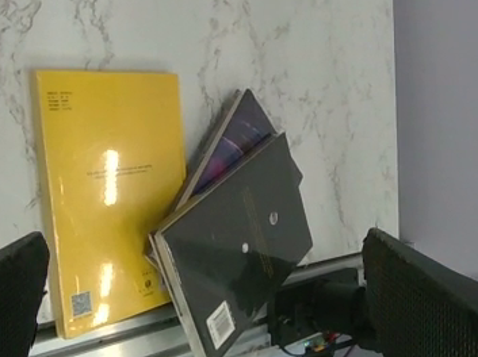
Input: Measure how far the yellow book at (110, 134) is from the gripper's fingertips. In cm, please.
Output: Something like 32.2 centimeters.
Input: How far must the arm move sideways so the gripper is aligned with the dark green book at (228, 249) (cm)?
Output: I'd say 2.3 centimeters to the right.
